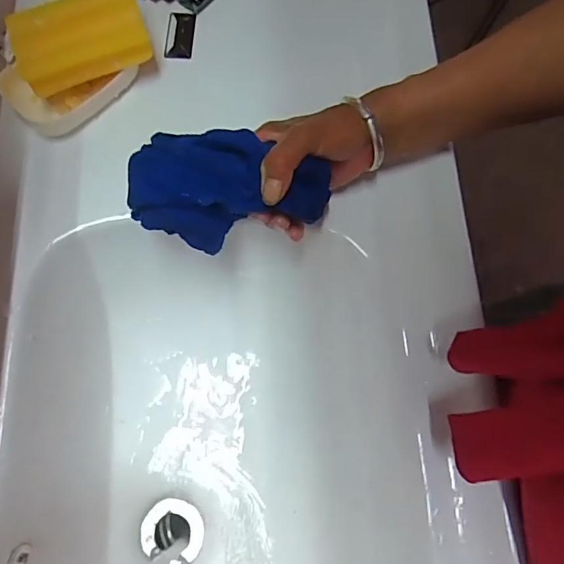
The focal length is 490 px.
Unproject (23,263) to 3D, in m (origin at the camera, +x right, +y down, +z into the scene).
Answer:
(-0.210, -0.014, 0.374)

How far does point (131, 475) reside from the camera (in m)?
0.458

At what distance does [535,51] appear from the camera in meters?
0.341

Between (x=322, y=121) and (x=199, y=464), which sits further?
(x=199, y=464)

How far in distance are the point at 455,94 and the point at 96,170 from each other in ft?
0.987

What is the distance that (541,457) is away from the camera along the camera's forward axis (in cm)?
24.8

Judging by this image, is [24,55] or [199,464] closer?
[24,55]

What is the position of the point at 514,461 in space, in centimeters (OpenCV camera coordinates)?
(11.6, 9.1, 26.2)

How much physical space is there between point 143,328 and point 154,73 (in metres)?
0.245

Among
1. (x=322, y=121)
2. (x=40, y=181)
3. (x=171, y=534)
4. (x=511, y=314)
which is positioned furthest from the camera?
(x=511, y=314)

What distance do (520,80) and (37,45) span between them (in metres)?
0.365

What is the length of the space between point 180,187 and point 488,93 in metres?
0.230

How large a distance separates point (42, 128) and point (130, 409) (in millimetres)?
274

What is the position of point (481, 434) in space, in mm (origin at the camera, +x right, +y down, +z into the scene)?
(110, 84, 286)

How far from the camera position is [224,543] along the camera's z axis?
1.506 ft

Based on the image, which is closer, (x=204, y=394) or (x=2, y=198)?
(x=2, y=198)

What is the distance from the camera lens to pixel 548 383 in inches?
9.82

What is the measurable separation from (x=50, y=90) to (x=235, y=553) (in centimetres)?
44.6

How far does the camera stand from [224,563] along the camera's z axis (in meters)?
0.453

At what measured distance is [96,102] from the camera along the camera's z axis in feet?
1.356

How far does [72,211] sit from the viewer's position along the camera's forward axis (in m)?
0.405

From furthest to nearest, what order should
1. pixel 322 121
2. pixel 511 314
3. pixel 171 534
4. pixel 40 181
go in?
pixel 511 314
pixel 171 534
pixel 40 181
pixel 322 121

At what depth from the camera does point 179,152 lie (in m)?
0.331
